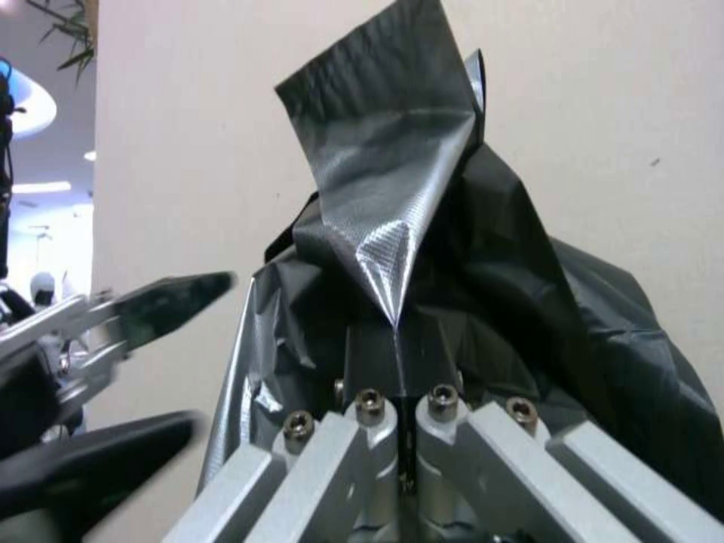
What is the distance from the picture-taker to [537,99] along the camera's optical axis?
0.285 meters

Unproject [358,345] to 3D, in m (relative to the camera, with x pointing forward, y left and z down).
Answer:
(0.115, 0.002, 0.016)

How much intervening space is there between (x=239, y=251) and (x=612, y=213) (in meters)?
0.365

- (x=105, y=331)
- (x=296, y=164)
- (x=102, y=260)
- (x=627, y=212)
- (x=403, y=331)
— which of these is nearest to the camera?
(x=403, y=331)

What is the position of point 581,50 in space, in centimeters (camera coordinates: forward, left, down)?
(27.3, -16.3, -12.6)

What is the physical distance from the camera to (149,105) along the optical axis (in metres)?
0.555

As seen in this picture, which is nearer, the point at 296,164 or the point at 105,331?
the point at 105,331

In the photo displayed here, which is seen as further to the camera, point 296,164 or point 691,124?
point 296,164

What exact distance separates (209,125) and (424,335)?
0.451 m

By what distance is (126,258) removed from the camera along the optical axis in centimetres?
54.9

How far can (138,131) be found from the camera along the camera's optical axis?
0.564 m

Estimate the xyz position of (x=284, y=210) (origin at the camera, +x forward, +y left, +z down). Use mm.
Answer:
(400, 86, -53)

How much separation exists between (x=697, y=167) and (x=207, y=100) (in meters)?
0.506

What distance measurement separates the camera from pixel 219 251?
446mm

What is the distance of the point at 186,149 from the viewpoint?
493mm

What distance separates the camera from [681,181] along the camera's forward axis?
24.3cm

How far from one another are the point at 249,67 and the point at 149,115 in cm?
21.1

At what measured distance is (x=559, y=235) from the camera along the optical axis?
10.74 inches

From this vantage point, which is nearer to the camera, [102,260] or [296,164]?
[296,164]

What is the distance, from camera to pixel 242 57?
458 millimetres

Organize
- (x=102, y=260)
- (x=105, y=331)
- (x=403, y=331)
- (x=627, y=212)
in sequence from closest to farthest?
(x=403, y=331), (x=105, y=331), (x=627, y=212), (x=102, y=260)

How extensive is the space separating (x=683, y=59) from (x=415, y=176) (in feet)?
0.797

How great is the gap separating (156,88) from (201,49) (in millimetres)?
104
